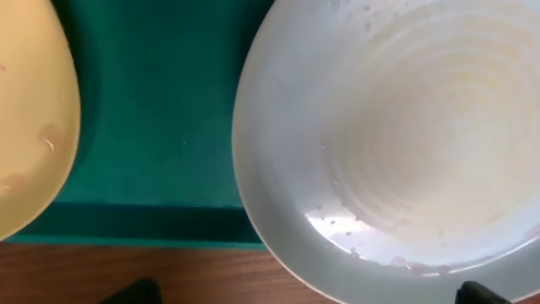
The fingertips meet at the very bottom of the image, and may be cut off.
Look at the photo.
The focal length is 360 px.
**Question:** Sideways move to line up with the teal tray at (160, 28), please. Answer in a sentence.
**Answer:** The arm's lateral step to align the jaws with the teal tray at (160, 28) is 0.057 m to the left.

**Question:** Ignoring left-right and up-down, how far ahead of the fingers along the tool axis is the teal tray at (160, 28)? Answer in a sentence.
**Answer:** Measured along the approach axis, the fingertips are short of the teal tray at (160, 28) by 0.075 m.

**Question:** by how far is the teal tray at (160, 28) above or below the gripper axis in the wrist cam image
Answer in a sentence.
**Answer:** Viewed through the wrist-mounted camera, the teal tray at (160, 28) is displaced vertically from the gripper's boresight by 0.062 m up.

